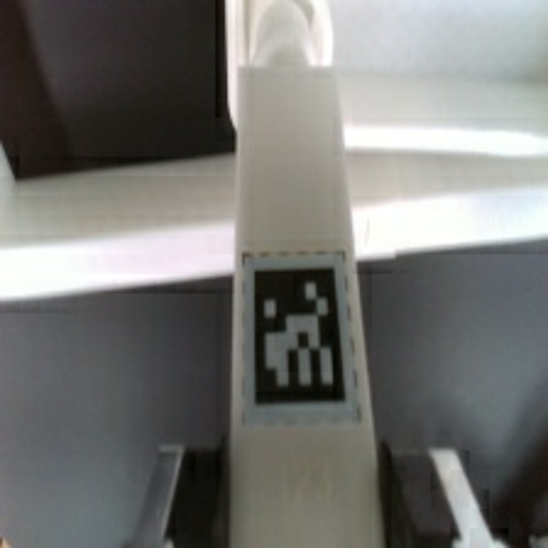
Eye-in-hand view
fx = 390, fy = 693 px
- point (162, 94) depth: 0.190 m.
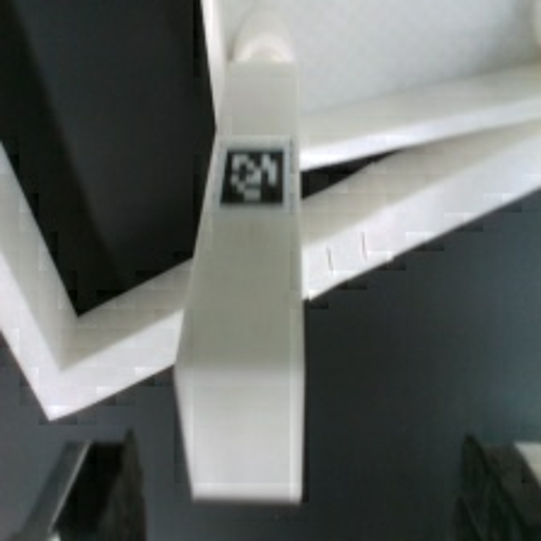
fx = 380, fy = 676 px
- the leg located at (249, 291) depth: 0.099 m.
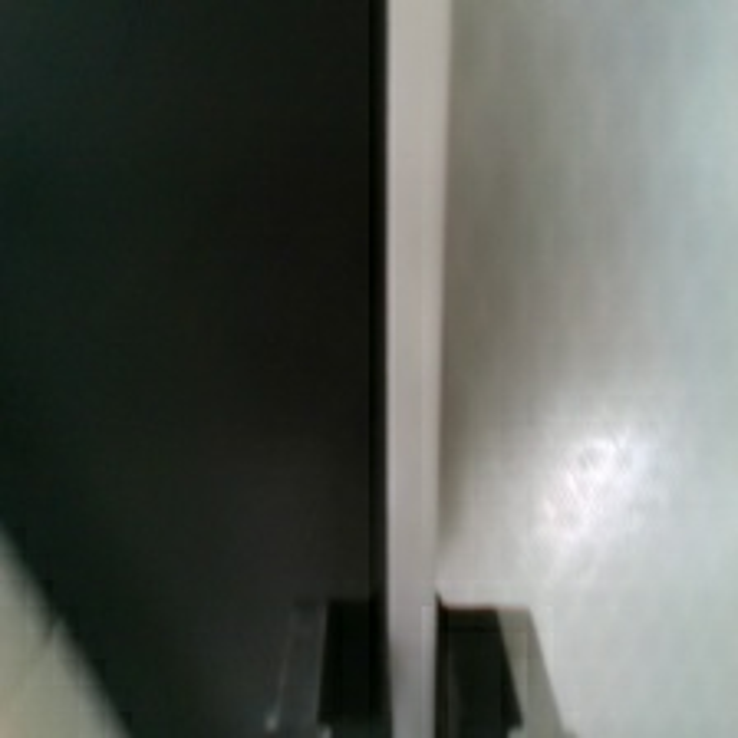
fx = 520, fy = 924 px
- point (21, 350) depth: 0.111 m.
